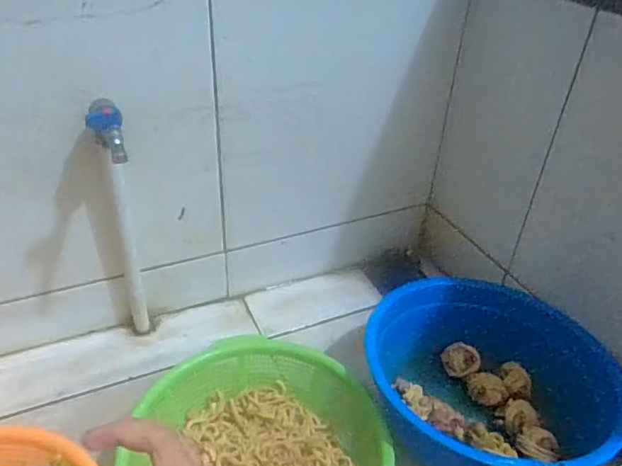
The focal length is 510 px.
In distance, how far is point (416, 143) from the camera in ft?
2.961

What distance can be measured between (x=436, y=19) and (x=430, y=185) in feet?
0.976

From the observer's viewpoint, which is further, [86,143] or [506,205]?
[506,205]

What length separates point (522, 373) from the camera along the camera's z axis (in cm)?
73.9

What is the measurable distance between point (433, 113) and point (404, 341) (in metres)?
0.382

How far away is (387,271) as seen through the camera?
3.209ft

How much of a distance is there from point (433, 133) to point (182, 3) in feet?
1.582

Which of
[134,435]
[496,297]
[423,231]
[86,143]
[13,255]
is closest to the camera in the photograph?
[134,435]

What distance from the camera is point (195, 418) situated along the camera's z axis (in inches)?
26.11

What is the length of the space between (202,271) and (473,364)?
44.0 cm

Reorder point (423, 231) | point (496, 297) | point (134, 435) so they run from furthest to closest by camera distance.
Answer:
point (423, 231)
point (496, 297)
point (134, 435)

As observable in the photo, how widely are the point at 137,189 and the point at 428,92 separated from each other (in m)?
0.484

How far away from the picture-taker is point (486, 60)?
77.5cm

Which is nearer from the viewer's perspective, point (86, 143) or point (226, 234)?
point (86, 143)

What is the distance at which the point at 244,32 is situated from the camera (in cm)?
63.8

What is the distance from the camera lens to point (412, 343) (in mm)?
808

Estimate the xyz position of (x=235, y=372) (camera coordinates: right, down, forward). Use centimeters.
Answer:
(-10.2, 18.8, 69.1)

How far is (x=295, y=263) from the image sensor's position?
35.55 inches

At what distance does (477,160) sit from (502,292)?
0.728ft

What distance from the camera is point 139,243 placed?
73.4 centimetres

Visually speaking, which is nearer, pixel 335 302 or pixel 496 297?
pixel 496 297

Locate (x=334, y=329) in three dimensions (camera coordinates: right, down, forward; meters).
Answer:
(0.038, 0.160, 0.849)

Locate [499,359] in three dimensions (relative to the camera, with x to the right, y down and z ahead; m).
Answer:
(0.282, 0.189, 0.767)
